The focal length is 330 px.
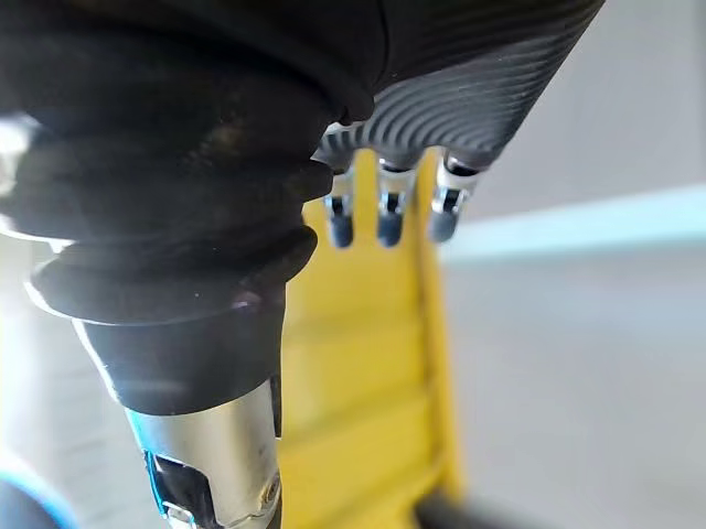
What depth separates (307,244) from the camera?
7.2 cm

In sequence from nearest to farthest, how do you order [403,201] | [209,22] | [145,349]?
[209,22] → [145,349] → [403,201]

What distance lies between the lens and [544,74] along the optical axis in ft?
0.23

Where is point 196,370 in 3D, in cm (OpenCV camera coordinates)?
(-3.0, 1.8, 6.6)

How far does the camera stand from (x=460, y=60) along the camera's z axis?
2.50 inches

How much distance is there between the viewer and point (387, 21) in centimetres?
5.5

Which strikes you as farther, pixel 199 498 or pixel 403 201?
pixel 403 201

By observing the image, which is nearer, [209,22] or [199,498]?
[209,22]

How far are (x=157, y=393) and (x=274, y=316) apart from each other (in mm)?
28

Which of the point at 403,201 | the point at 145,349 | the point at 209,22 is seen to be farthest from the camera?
the point at 403,201

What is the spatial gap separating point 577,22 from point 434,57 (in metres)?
0.03

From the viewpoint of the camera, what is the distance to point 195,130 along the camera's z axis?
0.160 feet

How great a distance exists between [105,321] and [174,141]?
0.03 metres

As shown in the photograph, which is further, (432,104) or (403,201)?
(403,201)

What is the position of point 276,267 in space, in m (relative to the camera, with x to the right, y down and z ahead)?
(-0.014, -0.002, 0.065)

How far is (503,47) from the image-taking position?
0.201 feet

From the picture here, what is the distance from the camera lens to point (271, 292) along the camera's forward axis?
0.07 metres

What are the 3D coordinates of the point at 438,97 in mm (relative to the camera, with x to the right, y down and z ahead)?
(21, -40, 75)

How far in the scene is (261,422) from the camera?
80 mm

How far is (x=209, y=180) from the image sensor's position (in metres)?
0.05

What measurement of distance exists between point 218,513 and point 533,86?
0.12 metres
